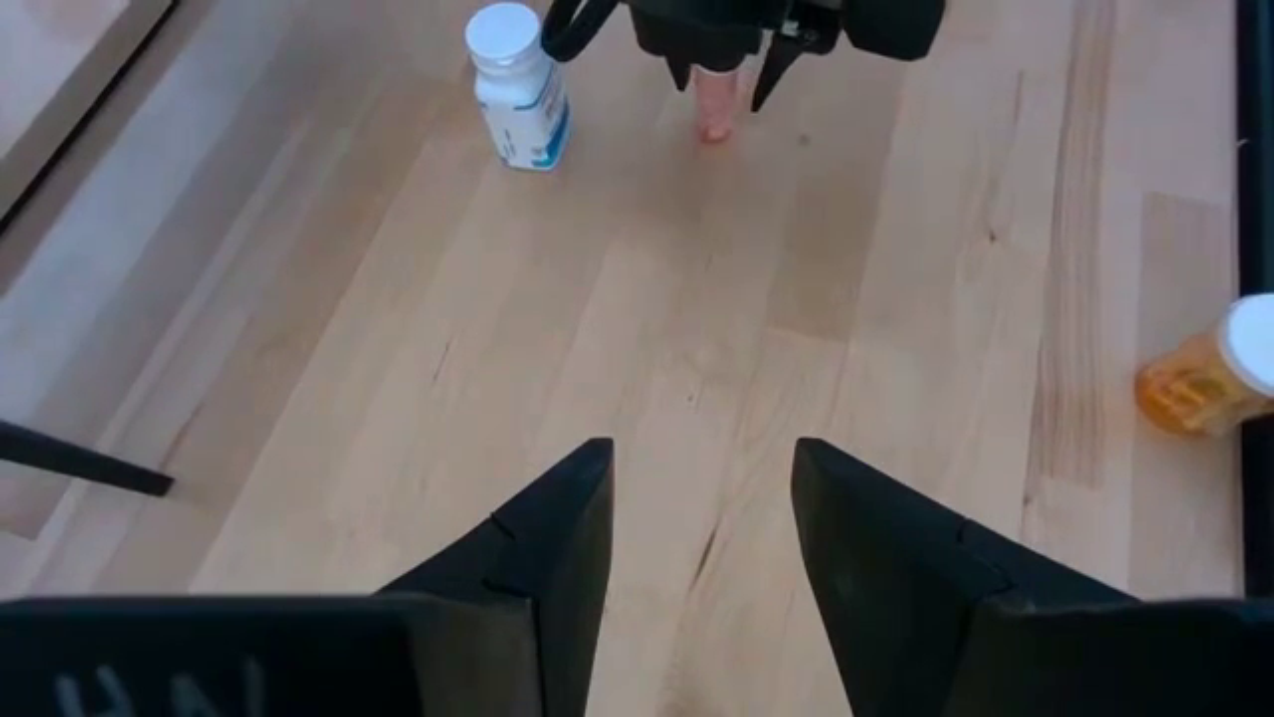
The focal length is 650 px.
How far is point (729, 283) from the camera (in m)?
0.359
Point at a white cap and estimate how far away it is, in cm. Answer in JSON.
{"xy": [492, 50], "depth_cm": 32.4}
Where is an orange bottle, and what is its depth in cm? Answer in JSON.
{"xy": [1205, 387], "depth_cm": 28.2}
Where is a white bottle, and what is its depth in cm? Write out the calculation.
Location: (520, 90)
Edges: (481, 102), (561, 72)
Size in pixels = √((561 - 481)² + (102 - 72)²) = 85 px
Actual size ≈ 4.8 cm
Distance = focal length × actual size / size in pixels = 650 × 4.8 / 85 = 36.7 cm
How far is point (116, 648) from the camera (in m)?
0.035
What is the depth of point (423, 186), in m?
0.401
